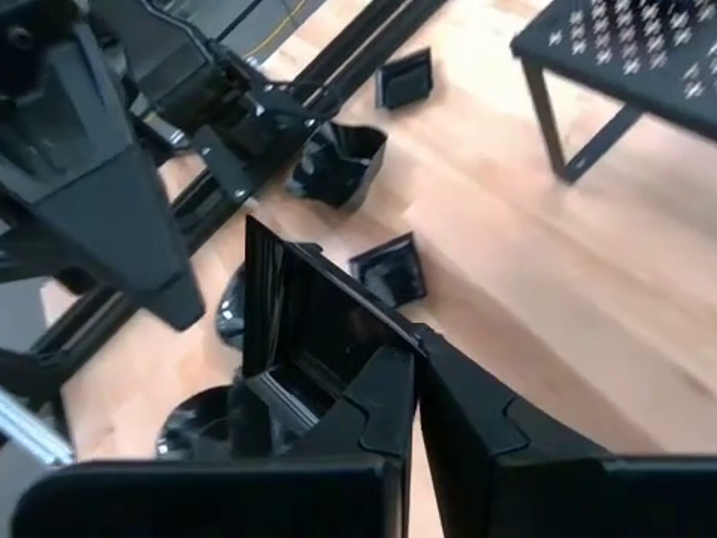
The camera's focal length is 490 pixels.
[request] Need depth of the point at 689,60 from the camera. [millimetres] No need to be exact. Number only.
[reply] 218
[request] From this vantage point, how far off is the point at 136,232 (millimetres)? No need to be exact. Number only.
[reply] 127
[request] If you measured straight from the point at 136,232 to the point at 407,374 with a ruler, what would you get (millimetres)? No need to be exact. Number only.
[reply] 84
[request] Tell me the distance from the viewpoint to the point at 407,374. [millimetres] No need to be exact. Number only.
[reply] 82
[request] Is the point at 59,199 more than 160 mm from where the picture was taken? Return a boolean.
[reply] false
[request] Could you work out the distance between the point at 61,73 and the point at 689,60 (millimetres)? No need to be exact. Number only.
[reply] 253
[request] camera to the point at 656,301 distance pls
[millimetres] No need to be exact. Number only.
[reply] 306
